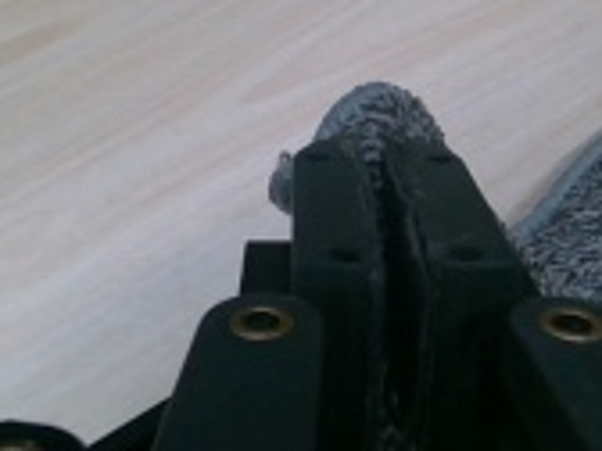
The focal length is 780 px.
Q1. Does pixel (x=596, y=159) fall at a range of less than 0.094 m from the camera?
a: Yes
b: No
A1. b

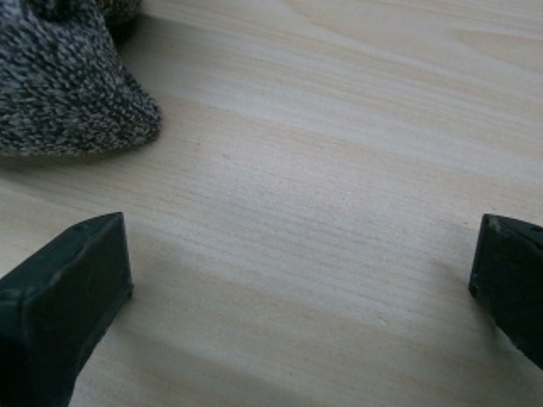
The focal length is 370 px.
Q2. Does pixel (x=392, y=312) fall at a range of less than 0.2 m from the camera?
a: No
b: Yes
A2. b

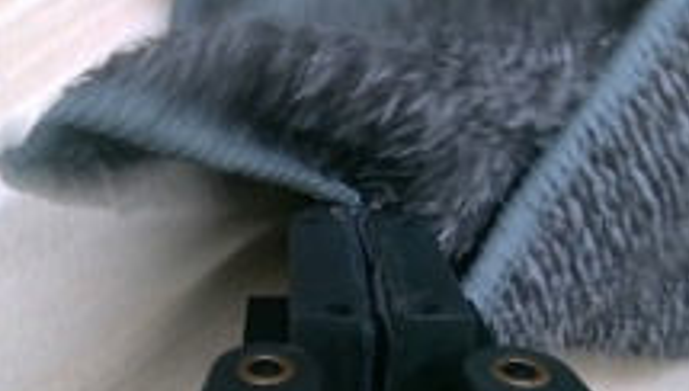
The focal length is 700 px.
Q3. Does pixel (x=338, y=200) fall at a range of less than 0.044 m from the camera?
a: Yes
b: No
A3. b

